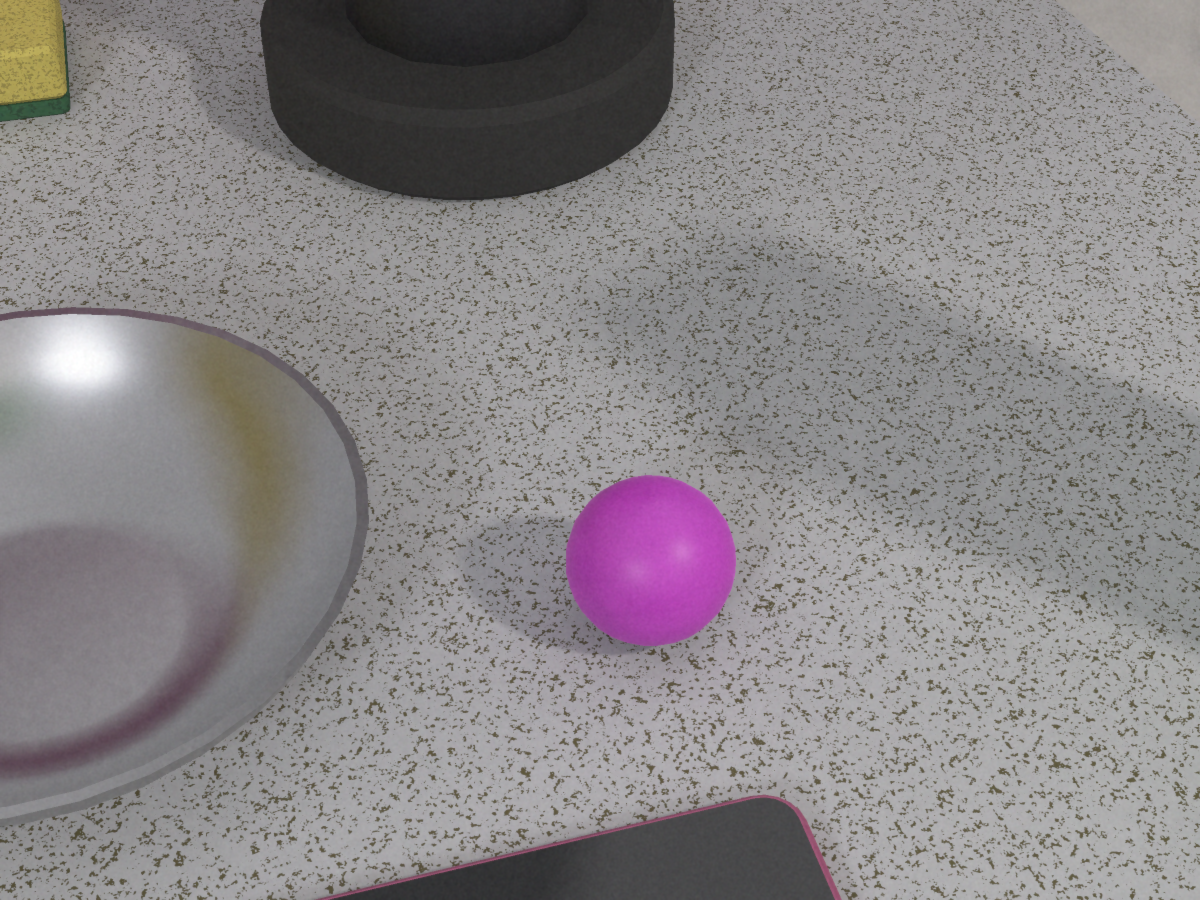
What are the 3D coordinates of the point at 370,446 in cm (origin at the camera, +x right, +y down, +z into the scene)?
(-6.5, -0.1, 53.5)

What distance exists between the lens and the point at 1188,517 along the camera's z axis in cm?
51.5

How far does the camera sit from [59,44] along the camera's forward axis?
0.66 metres

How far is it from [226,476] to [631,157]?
204mm

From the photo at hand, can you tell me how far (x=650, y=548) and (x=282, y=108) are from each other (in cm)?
25.8

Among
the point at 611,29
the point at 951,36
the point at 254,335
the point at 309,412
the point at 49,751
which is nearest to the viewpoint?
the point at 49,751

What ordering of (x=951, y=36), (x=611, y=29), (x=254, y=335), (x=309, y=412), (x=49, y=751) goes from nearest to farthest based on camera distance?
(x=49, y=751), (x=309, y=412), (x=254, y=335), (x=611, y=29), (x=951, y=36)

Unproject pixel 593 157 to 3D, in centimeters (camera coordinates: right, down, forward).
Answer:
(-0.2, -9.7, 62.3)

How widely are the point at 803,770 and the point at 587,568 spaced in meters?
0.07

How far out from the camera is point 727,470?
52.8 centimetres

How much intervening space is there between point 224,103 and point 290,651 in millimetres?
280

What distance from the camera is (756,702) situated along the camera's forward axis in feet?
1.53

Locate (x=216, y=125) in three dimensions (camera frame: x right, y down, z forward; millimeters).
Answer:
(-133, -112, 653)

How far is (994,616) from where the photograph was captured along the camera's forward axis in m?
0.49

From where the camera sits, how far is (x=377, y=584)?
0.50 m

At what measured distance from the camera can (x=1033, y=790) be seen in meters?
0.45

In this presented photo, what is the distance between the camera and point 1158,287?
23.17 inches

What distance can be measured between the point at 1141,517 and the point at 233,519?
246 millimetres

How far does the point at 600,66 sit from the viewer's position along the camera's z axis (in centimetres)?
61.6

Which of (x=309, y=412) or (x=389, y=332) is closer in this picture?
(x=309, y=412)

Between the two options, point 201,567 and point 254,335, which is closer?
point 201,567

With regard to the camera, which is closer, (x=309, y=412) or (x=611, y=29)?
(x=309, y=412)
